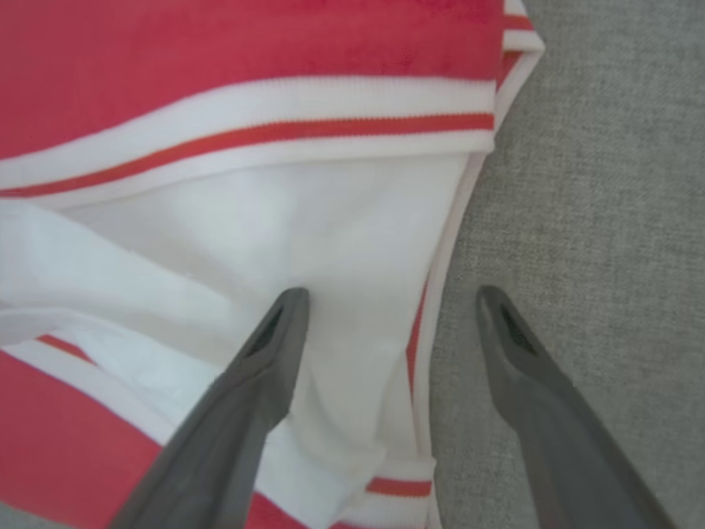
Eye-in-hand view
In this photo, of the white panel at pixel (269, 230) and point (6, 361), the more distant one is point (6, 361).
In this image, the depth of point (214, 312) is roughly 4.4 inches.
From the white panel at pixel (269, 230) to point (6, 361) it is 4.0 inches.
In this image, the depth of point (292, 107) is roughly 3.6 inches.
